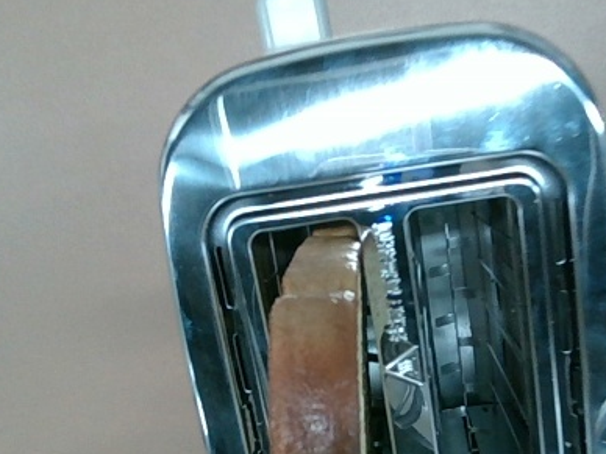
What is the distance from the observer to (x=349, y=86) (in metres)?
0.189

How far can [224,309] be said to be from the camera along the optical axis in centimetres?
20.6

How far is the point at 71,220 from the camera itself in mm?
408

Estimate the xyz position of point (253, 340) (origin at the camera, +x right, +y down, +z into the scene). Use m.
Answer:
(-0.017, 0.039, 0.206)

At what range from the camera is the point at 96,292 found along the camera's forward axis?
0.412 metres

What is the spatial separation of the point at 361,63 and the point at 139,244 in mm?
254

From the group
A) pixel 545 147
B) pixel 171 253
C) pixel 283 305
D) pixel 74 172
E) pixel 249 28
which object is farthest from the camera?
pixel 74 172

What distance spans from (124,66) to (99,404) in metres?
0.225

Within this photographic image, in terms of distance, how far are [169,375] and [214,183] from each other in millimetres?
249

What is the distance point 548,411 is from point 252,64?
15.1 cm

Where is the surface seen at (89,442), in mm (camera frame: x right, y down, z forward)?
(-150, 153, 427)

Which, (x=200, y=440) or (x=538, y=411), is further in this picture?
(x=200, y=440)

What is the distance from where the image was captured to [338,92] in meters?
0.190

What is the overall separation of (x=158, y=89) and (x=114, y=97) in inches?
1.11

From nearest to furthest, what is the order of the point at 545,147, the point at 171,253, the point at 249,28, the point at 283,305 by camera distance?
1. the point at 283,305
2. the point at 545,147
3. the point at 171,253
4. the point at 249,28

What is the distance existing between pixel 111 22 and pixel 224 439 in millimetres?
278

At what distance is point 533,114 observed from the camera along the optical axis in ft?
0.601

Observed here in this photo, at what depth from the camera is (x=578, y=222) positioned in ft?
0.616

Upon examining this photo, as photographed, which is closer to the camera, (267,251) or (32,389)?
(267,251)

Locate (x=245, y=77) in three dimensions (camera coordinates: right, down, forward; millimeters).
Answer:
(-17, -46, 195)

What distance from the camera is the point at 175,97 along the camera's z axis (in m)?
0.388

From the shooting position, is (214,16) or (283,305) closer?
(283,305)

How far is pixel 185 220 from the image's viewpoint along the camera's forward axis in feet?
0.666
